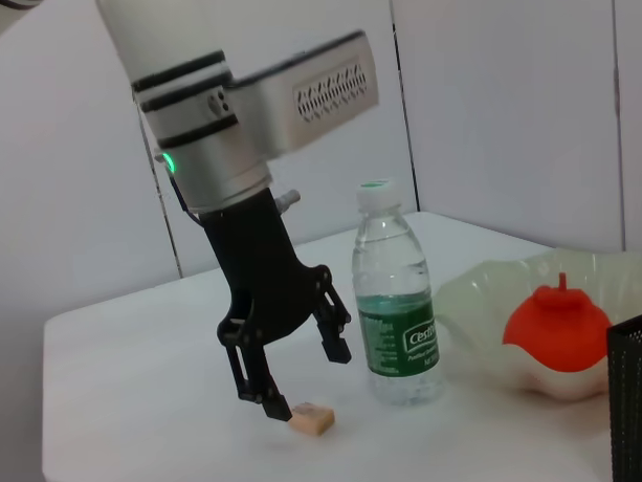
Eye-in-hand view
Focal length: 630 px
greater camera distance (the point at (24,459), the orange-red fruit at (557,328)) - The point at (24,459).
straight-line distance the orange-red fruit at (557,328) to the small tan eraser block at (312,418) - 19.6 centimetres.
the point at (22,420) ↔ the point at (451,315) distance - 66.4 centimetres.
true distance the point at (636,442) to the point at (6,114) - 79.0 centimetres.
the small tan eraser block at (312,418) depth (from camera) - 48.8 centimetres.
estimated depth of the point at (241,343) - 41.0 centimetres.
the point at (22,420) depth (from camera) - 90.5 centimetres.
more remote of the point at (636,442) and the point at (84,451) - The point at (84,451).
